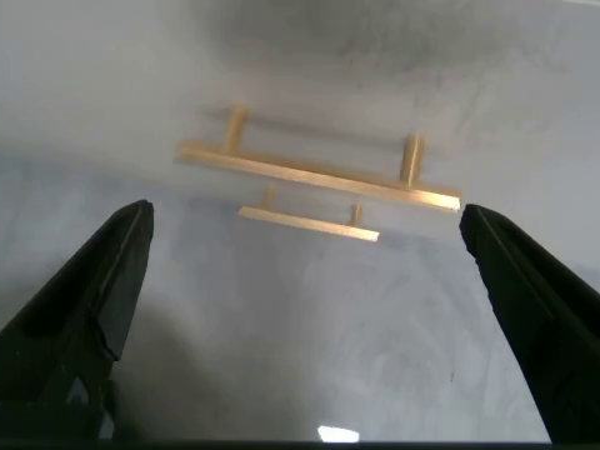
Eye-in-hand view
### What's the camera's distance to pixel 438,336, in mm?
594 mm

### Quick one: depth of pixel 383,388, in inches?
23.0 in

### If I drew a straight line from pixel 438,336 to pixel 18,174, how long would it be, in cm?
72.6 cm

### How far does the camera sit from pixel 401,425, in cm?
57.4 cm

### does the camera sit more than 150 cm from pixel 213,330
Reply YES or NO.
NO

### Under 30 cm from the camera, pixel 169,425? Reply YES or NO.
NO

